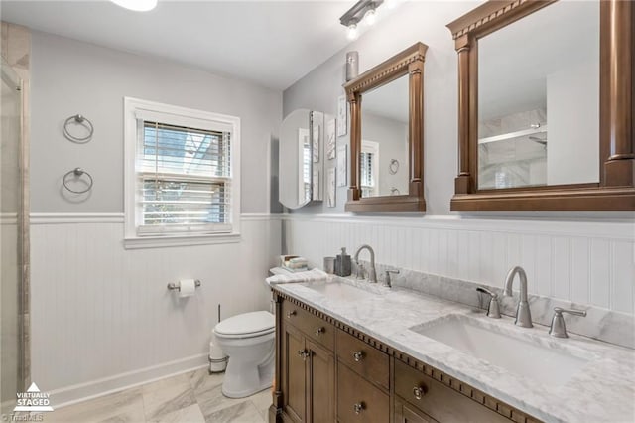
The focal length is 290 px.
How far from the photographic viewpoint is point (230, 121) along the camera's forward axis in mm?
2688

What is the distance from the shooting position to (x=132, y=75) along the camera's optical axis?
2277mm

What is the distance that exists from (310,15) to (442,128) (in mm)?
1105

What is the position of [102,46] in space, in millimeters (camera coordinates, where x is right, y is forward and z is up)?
(-1603, 2170, 1233)

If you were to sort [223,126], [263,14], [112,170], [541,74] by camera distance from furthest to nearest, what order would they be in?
[223,126] → [112,170] → [263,14] → [541,74]

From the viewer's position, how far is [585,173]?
1.02m

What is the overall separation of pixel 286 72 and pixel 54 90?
1.70 metres

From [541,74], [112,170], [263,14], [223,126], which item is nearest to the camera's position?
[541,74]

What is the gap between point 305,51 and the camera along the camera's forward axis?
2.24 m

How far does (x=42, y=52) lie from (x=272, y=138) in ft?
5.74

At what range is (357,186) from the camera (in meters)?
2.02

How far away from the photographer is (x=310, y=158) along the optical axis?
7.97ft

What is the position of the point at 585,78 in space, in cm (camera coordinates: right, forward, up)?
(94, 102, 46)

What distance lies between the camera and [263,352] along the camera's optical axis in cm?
218

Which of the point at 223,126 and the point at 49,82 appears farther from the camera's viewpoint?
the point at 223,126

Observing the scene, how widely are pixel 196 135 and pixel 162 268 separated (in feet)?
3.85

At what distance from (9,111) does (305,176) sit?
75.4 inches

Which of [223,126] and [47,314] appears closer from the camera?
[47,314]

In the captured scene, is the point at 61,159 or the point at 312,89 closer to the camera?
the point at 61,159

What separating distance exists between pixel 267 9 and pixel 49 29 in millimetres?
1515

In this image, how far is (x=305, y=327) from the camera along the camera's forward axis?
1.52 metres

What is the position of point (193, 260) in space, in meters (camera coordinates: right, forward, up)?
(-1.06, 2.50, -0.42)

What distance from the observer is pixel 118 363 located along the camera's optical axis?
2.19 metres
